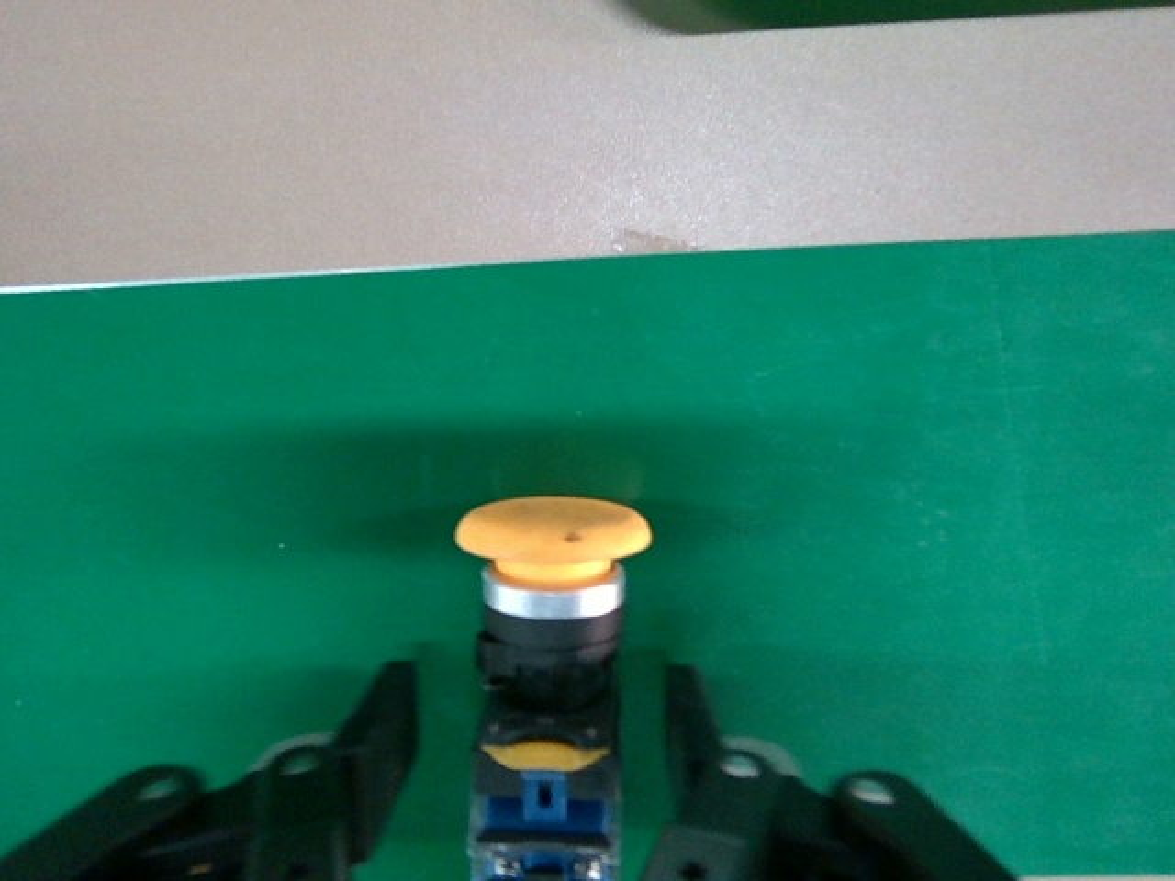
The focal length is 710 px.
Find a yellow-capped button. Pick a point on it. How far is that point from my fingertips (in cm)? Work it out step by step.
Where the fingertips would meet: pixel (545, 702), depth ≈ 16.4 cm
Yellow-capped button: pixel (553, 542), depth ≈ 13.0 cm
Ahead = object depth - fingertip depth = 13.0 - 16.4 = -3.4 cm
Right of the fingertips ≈ 0.4 cm
Down from the fingertips ≈ -4.2 cm
Total distance = sqrt(ahead^2 + right^2 + down^2) = sqrt((-3.4)^2 + 0.4^2 + (-4.2)^2) = 5.4 cm
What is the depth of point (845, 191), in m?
0.214
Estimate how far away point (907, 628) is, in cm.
16.0
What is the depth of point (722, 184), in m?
0.215
